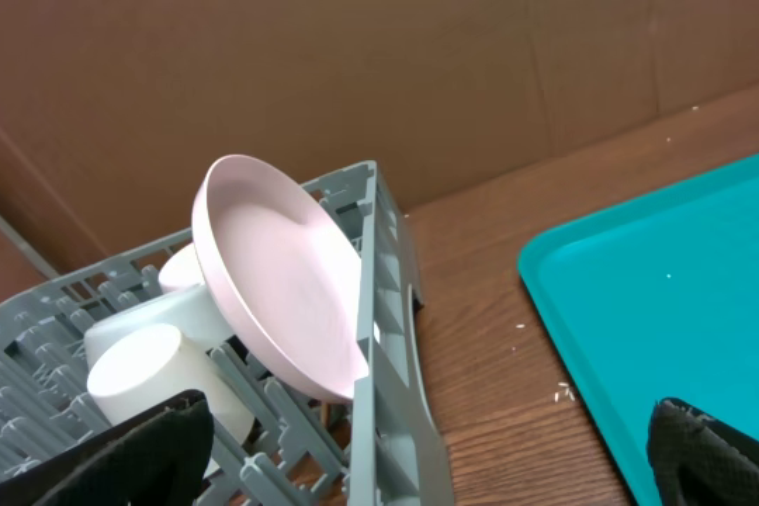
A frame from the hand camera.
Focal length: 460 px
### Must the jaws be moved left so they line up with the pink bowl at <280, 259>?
Yes

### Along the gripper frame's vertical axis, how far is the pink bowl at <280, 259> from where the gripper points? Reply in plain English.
It's 6.8 centimetres down in the gripper's frame.

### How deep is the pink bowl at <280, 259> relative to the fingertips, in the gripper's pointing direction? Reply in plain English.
About 20.7 centimetres.

